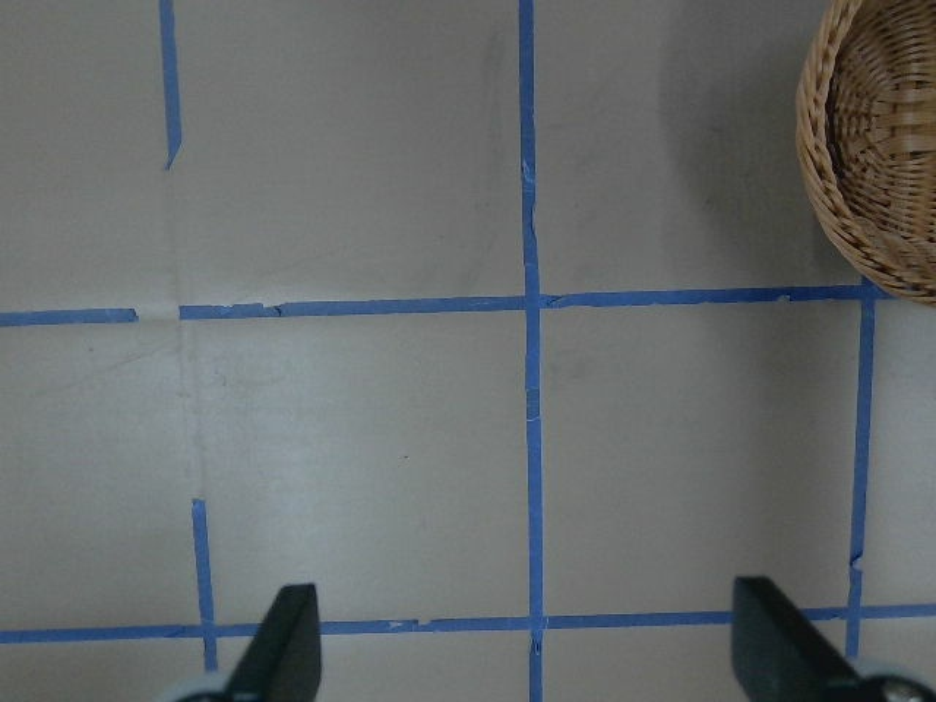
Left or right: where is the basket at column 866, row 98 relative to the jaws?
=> right
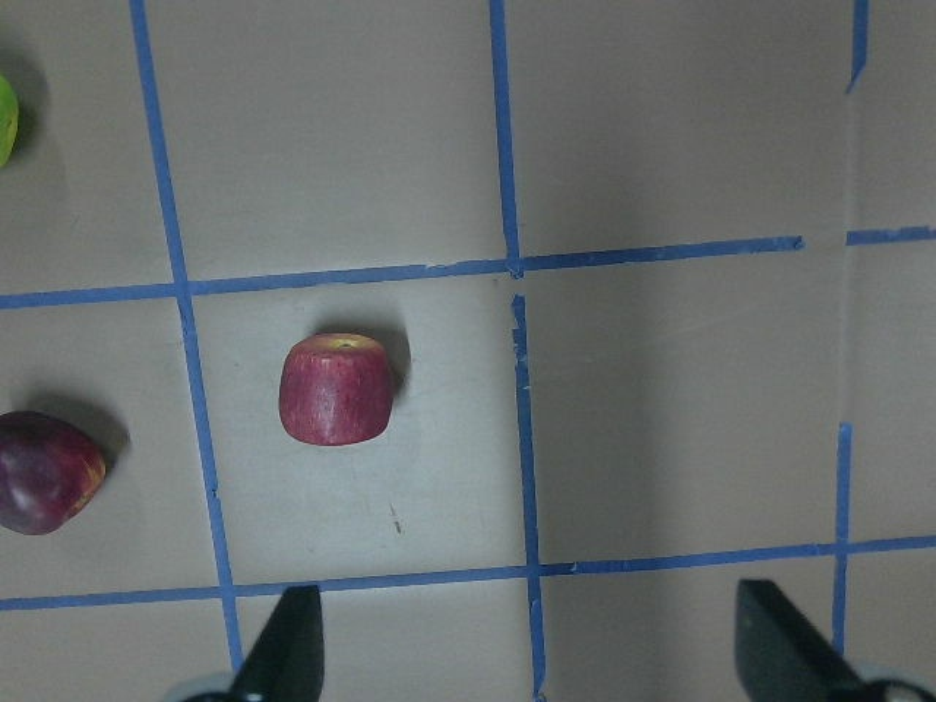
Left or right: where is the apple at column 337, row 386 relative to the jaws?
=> left
